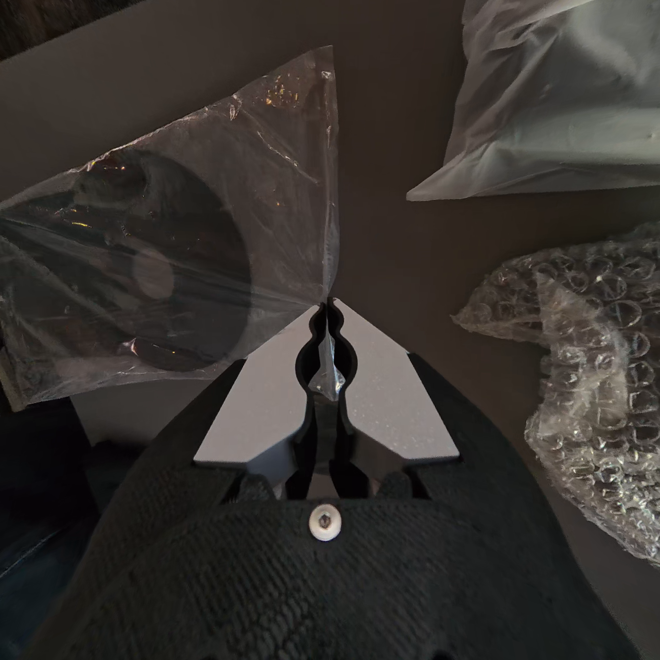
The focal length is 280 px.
Less than 30 centimeters between the lens and the spot at <133, 281>? Yes or no?
Yes.
Let me know the depth of the grey poly mailer near <557, 89>. (in centimetres)
8.4 centimeters.
Compute the depth of the spot at <324, 253> in camera coordinates. (in centimetres)
17.0 centimeters.
Which is further off, the spot at <172, 481> or the spot at <454, 55>?
The spot at <454, 55>.
the spot at <15, 282> or the spot at <525, 321> nearer to camera
The spot at <525, 321>.
